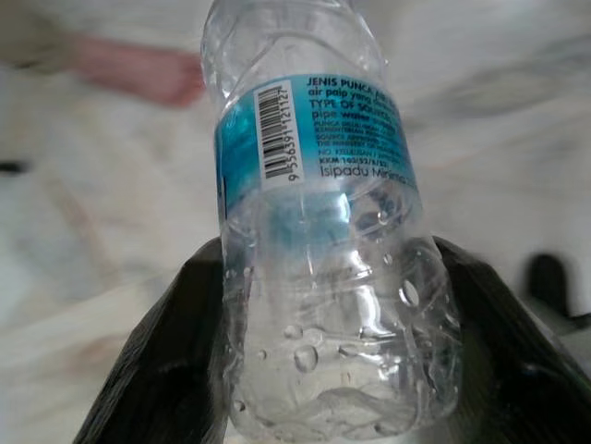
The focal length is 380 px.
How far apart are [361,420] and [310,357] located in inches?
0.60

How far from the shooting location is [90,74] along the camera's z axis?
75.5 centimetres

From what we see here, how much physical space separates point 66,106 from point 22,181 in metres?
0.19

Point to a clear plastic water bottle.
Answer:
(319, 240)

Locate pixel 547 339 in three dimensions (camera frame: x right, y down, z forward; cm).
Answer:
(4.0, 1.9, 6.0)

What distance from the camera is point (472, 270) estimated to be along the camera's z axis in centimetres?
7.5

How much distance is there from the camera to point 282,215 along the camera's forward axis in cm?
7.4

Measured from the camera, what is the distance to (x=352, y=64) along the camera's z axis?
0.09m

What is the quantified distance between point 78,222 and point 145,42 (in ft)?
1.35

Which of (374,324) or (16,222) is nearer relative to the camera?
(374,324)

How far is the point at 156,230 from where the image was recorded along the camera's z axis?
0.78m

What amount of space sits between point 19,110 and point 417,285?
101.8cm

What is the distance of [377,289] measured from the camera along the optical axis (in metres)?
0.07

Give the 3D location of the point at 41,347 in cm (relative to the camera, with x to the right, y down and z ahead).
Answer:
(-55.4, 27.6, 81.3)

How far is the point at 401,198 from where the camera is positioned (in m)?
0.08

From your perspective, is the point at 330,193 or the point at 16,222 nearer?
the point at 330,193

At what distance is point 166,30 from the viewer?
799 millimetres

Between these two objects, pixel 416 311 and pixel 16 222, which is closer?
pixel 416 311
